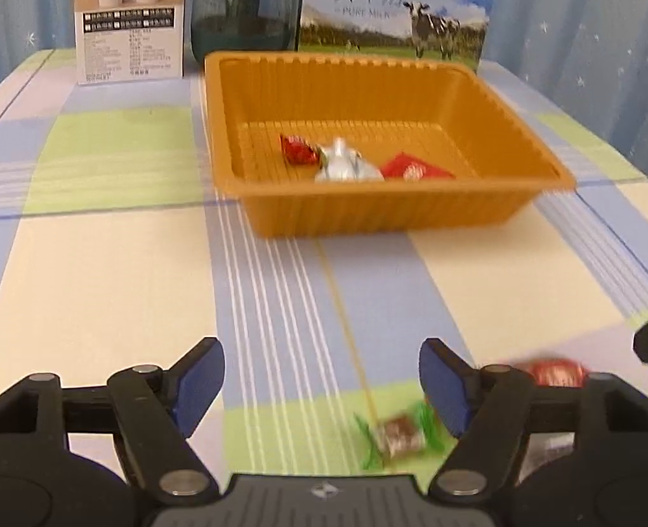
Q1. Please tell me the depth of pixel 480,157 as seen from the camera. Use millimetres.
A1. 429 mm

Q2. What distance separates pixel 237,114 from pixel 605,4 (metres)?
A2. 0.776 m

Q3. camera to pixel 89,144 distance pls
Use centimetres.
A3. 39.8 cm

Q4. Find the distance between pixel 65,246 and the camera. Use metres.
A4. 0.300 m

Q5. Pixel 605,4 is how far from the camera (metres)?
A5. 0.704 m

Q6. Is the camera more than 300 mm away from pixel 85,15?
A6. yes

